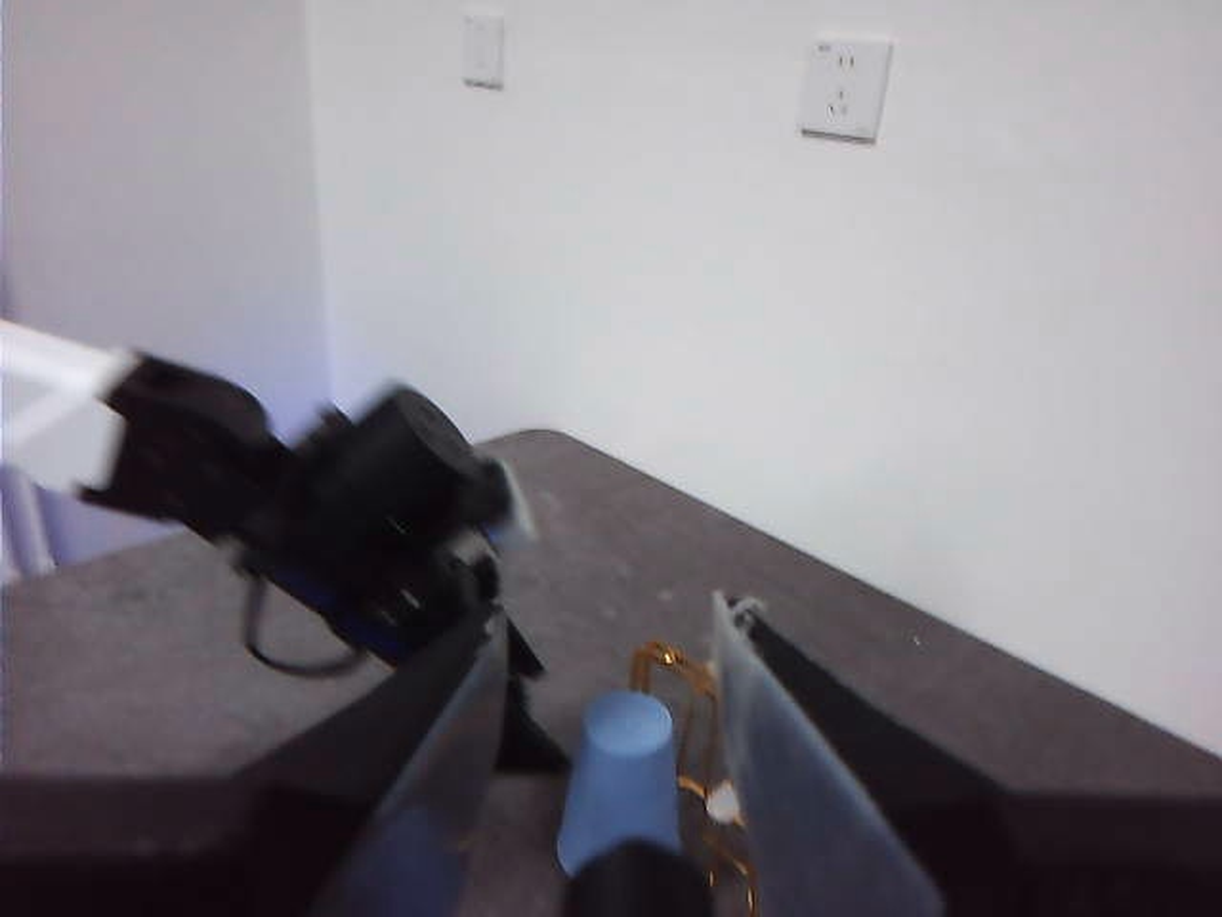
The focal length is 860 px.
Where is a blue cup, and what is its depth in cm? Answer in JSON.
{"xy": [621, 784], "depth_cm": 51.7}
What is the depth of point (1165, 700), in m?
0.780
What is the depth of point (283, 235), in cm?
142.6
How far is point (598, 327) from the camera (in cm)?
111.8
